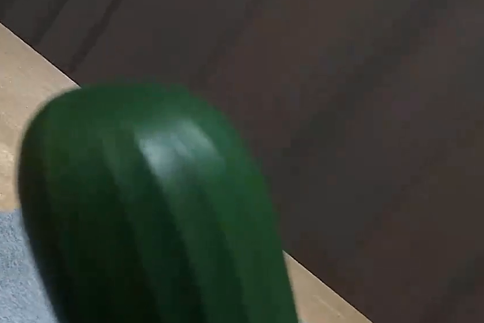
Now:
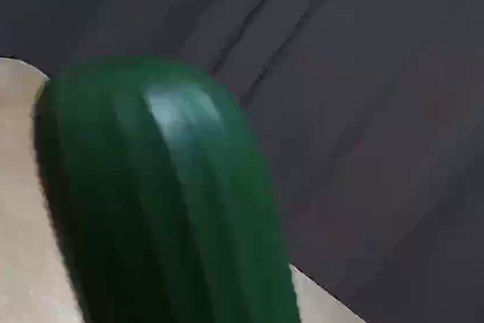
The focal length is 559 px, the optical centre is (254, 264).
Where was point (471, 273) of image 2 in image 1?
[357, 177]
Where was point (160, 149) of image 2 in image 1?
moved
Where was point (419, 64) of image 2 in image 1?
out of view
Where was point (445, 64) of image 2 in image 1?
out of view
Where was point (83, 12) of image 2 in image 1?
out of view
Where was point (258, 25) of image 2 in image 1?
out of view
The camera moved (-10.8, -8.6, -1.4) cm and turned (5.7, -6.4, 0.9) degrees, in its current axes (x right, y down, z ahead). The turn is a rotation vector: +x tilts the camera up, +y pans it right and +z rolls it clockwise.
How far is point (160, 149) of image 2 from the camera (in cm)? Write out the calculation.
Same point in image 1: it moved, so can't triangulate
Depth ≈ 6.7 cm
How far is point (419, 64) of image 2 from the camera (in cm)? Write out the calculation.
Same point in image 1: out of view, so can't triangulate
Depth ≈ 102.7 cm
